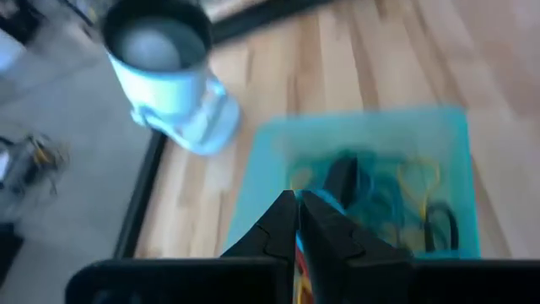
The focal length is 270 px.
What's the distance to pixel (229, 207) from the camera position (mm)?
Approx. 337 millimetres.
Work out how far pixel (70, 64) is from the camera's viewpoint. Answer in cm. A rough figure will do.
Approx. 342 centimetres.
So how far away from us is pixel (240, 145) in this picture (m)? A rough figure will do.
Approx. 0.38 metres.
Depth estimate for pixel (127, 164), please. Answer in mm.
Approx. 1881 millimetres.
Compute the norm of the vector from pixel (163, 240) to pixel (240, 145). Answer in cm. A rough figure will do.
Approx. 16 centimetres.
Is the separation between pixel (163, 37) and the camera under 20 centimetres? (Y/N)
N.
